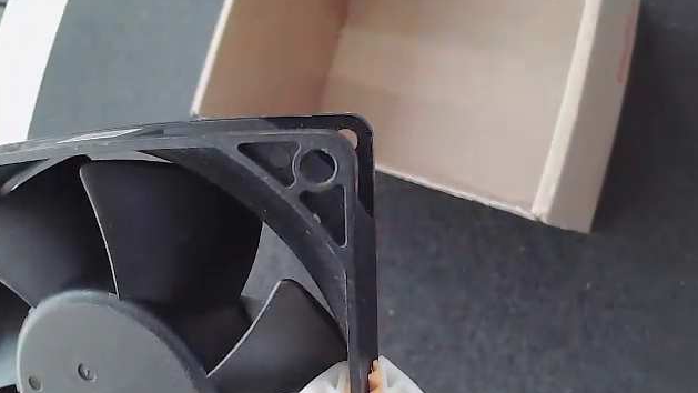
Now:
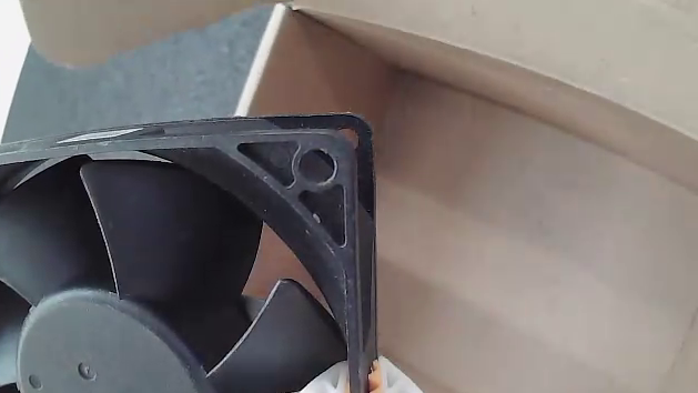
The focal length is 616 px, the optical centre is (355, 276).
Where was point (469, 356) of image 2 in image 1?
[436, 142]
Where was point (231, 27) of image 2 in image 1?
out of view
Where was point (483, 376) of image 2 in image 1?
[449, 156]
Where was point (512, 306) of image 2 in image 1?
[464, 95]
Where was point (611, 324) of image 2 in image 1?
[547, 92]
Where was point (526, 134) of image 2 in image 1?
out of view
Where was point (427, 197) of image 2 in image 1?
[390, 31]
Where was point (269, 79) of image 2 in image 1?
out of view
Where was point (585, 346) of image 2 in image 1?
[529, 113]
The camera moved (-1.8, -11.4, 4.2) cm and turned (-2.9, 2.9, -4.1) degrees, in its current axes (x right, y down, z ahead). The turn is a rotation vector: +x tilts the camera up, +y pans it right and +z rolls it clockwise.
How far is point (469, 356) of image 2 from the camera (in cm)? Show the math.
Match in image 1: (436, 142)
Lens distortion: small
Corrected for the turn = (436, 142) rotated by (2.9, -2.9, 4.1) degrees = (416, 115)
Shift in y = 115 - 356 = -241 px
Pixels from centre = 115 - 276 = -161 px
Depth = (focal length × move down - pixels from centre × move ahead) / shift = (616 × (-11.4) - (-161) × 4.2) / (-241) = (-7022.4 - (-676.2)) / (-241) = -6346.2 / (-241) = 26.3 cm
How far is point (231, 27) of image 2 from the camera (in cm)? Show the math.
Match in image 1: out of view, so can't triangulate
Depth ≈ 31.8 cm
